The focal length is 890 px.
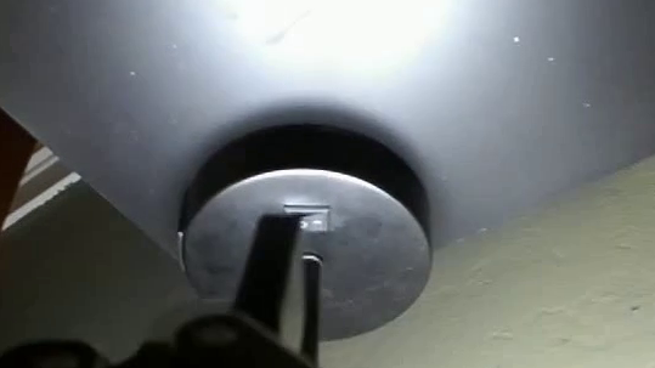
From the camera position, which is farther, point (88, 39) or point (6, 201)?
point (6, 201)

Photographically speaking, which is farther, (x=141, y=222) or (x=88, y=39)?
(x=141, y=222)

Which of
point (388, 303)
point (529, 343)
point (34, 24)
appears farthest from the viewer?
point (529, 343)

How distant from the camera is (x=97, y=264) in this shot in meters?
0.719

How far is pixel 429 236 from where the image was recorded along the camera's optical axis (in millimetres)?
457

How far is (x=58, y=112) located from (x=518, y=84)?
206 mm

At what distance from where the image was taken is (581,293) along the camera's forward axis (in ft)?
1.758

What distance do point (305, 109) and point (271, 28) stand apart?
0.148 feet

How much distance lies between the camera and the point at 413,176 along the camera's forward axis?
1.393 ft

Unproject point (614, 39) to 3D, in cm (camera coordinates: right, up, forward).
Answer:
(12.2, 6.1, 37.2)

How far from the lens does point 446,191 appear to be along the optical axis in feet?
1.428

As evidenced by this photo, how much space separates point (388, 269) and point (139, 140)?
13.2cm

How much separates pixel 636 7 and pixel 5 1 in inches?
10.21

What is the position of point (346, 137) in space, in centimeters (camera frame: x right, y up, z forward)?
(0.9, 2.1, 40.8)

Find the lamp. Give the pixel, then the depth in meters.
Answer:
[374, 276], 0.432 meters

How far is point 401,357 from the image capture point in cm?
58.3

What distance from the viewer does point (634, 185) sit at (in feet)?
1.774

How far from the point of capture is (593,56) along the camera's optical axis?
14.91 inches
